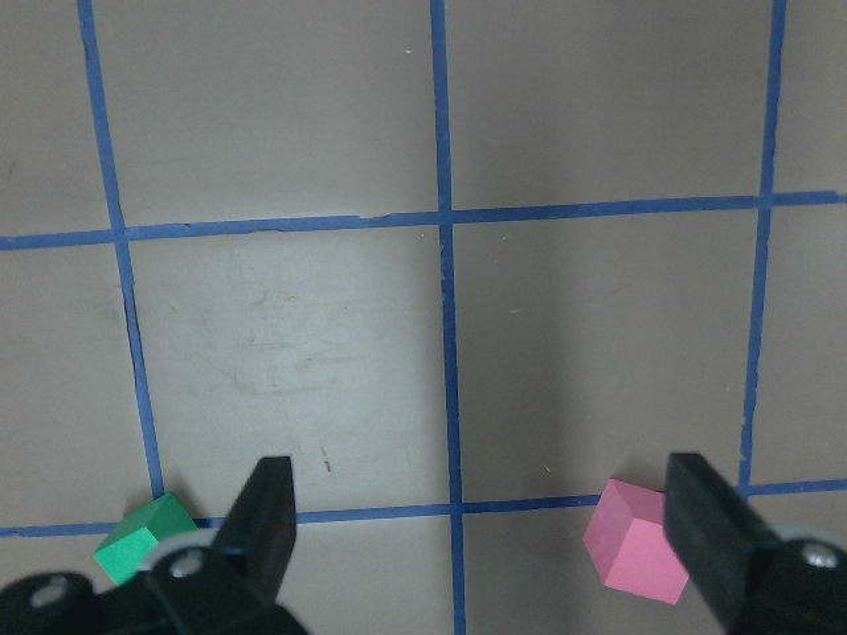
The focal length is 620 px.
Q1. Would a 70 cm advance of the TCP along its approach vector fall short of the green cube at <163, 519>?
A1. Nope.

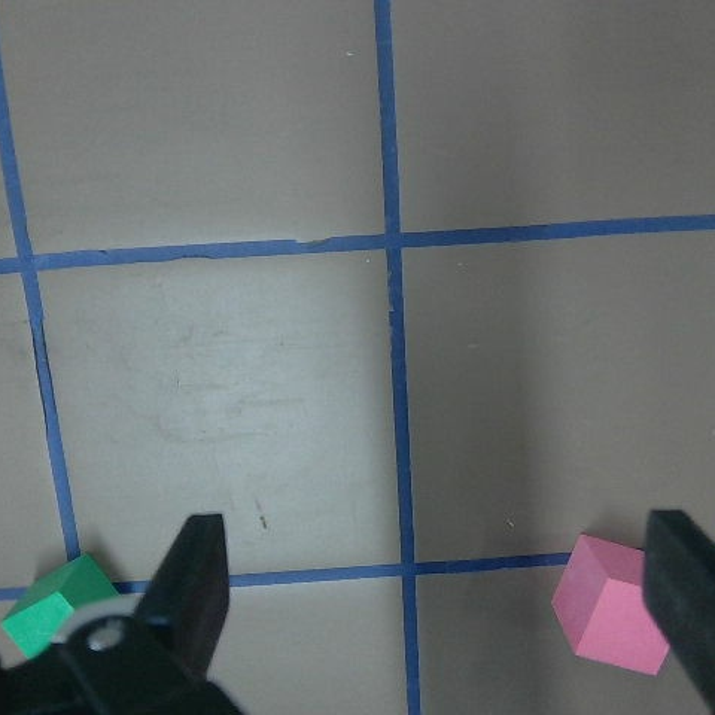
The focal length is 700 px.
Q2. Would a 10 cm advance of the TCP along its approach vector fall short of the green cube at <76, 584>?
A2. Yep.

